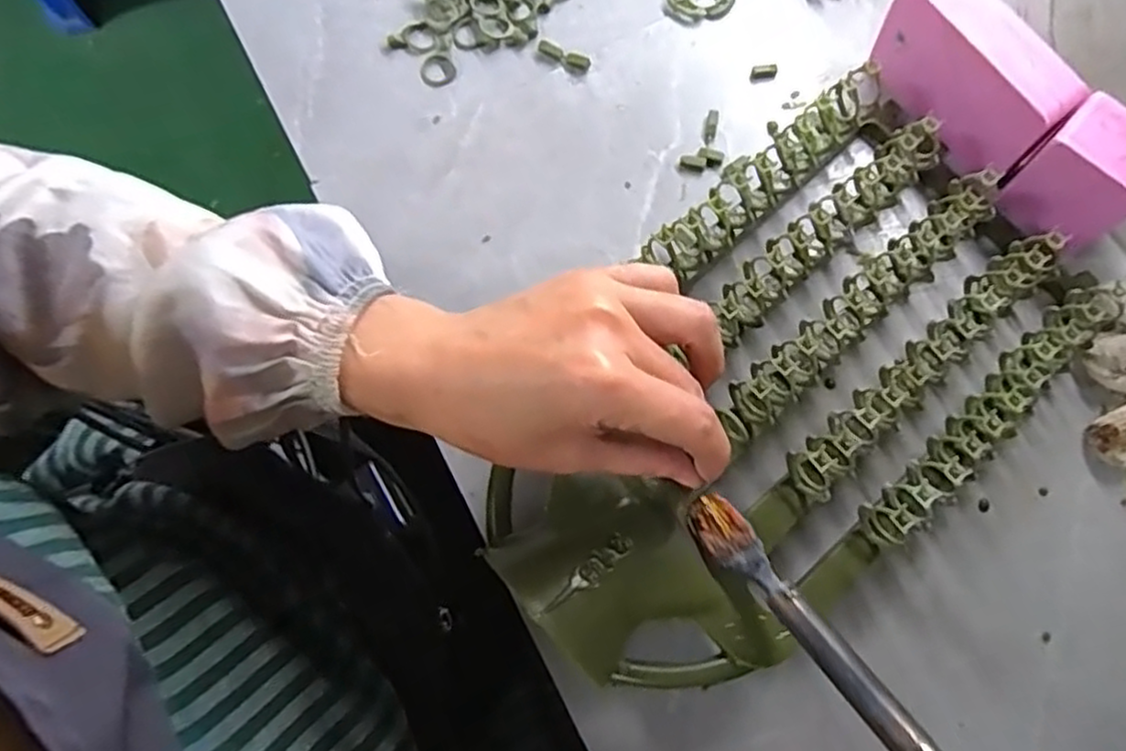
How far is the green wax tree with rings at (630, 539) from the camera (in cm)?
35.8
